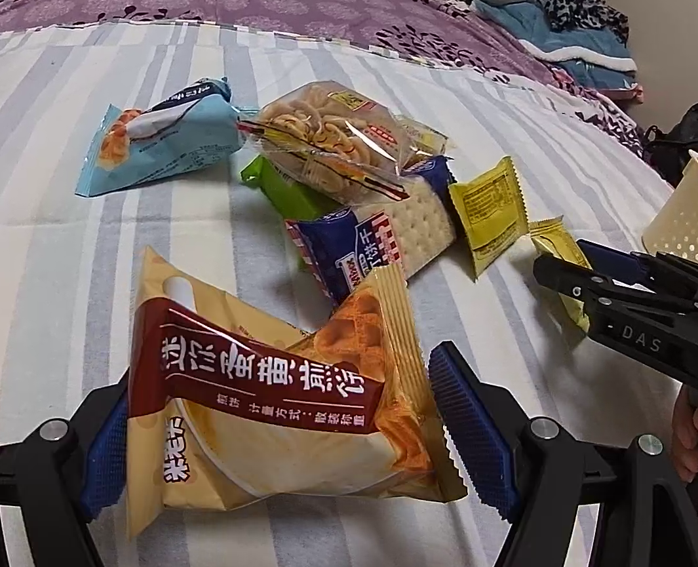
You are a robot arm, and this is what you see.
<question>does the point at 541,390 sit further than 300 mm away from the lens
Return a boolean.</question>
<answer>False</answer>
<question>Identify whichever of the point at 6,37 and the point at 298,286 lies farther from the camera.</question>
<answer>I think the point at 6,37.</answer>
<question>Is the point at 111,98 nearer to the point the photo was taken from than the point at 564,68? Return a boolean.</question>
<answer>True</answer>
